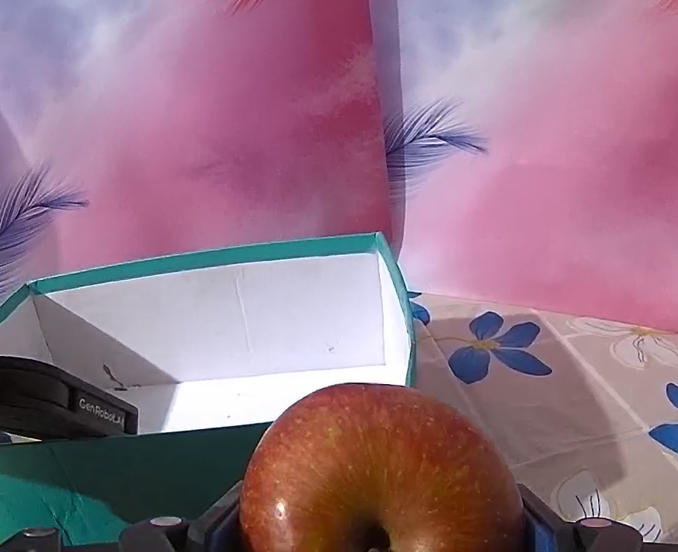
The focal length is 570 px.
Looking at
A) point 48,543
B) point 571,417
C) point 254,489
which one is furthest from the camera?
point 571,417

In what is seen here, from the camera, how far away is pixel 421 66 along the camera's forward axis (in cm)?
48.3

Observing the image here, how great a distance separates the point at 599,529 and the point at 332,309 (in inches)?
13.04

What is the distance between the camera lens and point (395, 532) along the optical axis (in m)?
0.094

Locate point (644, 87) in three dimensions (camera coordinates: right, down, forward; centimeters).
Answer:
(23.4, -15.6, 39.3)

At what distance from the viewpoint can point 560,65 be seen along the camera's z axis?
0.426 meters

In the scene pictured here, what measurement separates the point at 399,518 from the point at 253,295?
326 millimetres

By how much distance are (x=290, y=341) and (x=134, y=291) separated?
0.406ft

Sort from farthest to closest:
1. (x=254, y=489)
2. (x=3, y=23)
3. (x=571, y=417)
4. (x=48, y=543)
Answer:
(x=3, y=23) > (x=571, y=417) > (x=254, y=489) > (x=48, y=543)

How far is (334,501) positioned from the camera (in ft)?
0.314

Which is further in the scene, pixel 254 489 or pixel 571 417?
pixel 571 417

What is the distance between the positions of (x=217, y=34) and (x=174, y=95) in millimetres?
61

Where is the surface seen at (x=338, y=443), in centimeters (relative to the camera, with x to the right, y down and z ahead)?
(0.0, 3.0, 10.0)

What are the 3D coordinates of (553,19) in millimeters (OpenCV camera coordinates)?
(167, -214, 415)

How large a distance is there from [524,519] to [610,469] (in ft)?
0.816

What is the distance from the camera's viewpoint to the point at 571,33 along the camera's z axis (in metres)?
0.412

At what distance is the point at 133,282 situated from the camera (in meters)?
0.413

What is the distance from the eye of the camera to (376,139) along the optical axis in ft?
1.632

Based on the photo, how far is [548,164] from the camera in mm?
456

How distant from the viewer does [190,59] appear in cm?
44.2

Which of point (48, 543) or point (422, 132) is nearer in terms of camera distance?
point (48, 543)

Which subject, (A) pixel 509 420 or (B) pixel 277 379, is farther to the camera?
(B) pixel 277 379

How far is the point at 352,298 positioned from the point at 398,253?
0.501 ft
